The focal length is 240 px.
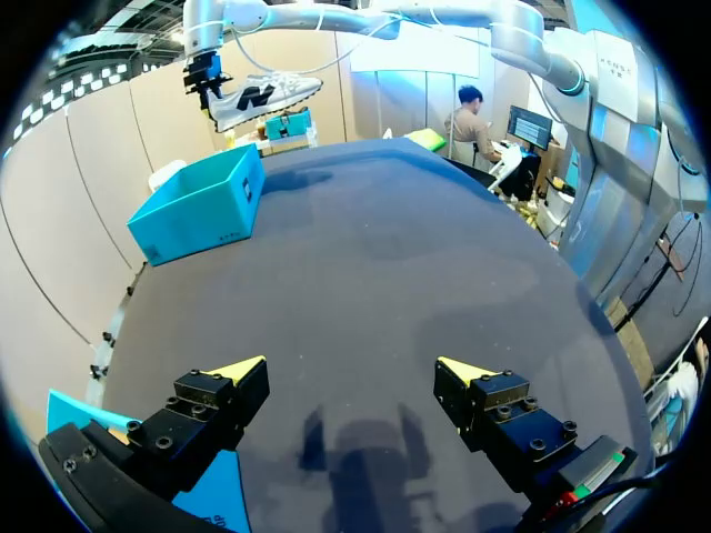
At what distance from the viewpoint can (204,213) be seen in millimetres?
401

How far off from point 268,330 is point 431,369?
22.3 cm

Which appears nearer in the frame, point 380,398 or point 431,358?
point 380,398

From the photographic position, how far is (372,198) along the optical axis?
1.807 ft

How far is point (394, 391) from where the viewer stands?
24.0 cm

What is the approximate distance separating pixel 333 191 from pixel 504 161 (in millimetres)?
1059

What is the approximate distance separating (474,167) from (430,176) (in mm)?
1413

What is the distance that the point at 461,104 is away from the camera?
1464 mm

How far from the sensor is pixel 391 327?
0.302 metres

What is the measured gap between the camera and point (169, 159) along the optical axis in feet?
5.530

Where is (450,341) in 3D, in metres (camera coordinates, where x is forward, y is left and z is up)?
(0.277, -0.126, -0.090)

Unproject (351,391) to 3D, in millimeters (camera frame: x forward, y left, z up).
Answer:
(244, 2, -136)

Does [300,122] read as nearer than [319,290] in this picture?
No

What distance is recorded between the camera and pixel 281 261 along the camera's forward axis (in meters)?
0.409

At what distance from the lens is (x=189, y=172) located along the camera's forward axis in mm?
617

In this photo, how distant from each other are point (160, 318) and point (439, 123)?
99.21 inches

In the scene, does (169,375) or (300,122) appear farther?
(300,122)

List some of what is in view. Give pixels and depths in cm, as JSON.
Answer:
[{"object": "held shoe", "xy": [261, 94], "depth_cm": 40.4}]
